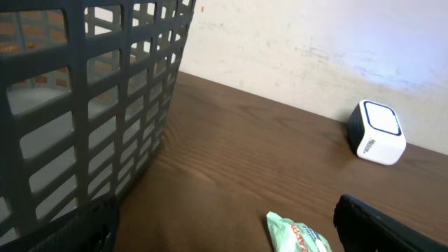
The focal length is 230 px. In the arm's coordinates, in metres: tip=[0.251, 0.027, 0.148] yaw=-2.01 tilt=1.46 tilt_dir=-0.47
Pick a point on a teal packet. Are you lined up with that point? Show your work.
Teal packet: pixel (295, 238)
Spot straight below the gripper: below the picture
Offset right in the picture ≈ 0.109 m
Offset up in the picture ≈ 0.074 m
Picture right, in the arm's axes = (cos(yaw), sin(yaw)) = (cos(-2.01), sin(-2.01)) = (-0.425, -0.905)
Picture up, in the arm's axes = (-sin(yaw), cos(yaw)) = (0.905, -0.425)
Move = offset right * picture right + offset up * picture up = 0.109 * (-0.425, -0.905) + 0.074 * (0.905, -0.425) = (0.021, -0.130) m
Goal = tip + move = (0.251, 0.027) + (0.021, -0.130) = (0.272, -0.103) m
Length of the move = sqrt(0.021^2 + (-0.130)^2) = 0.132 m
Lined up (within 0.02 m)? 0.132 >= 0.02, so no
